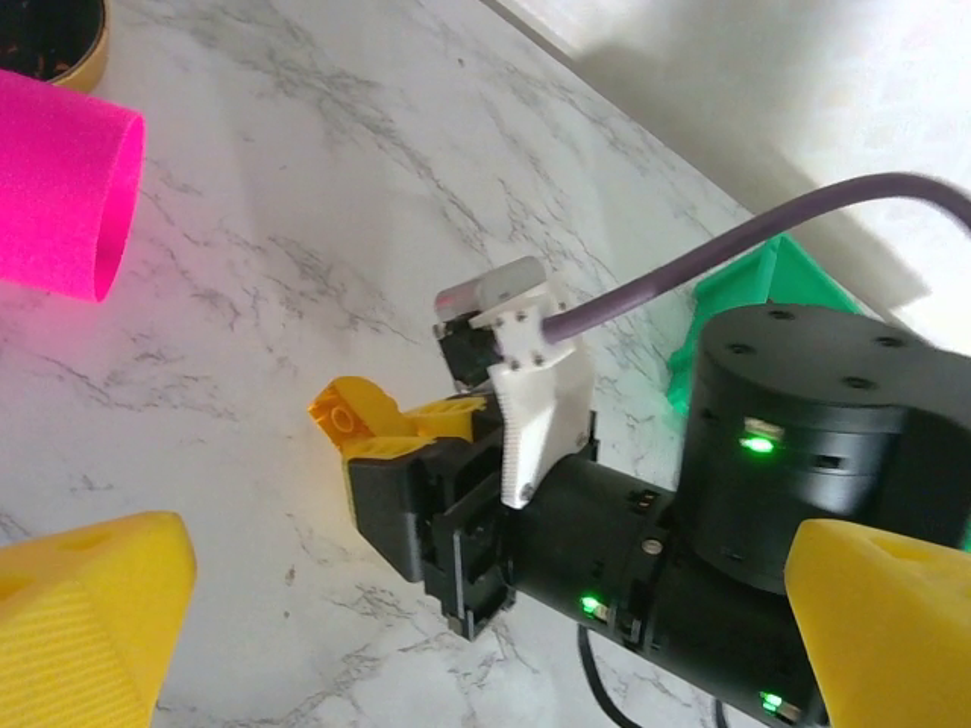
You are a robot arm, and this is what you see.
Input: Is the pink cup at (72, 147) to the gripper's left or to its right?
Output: left
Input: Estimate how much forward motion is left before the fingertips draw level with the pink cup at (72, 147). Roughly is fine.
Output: about 16 cm
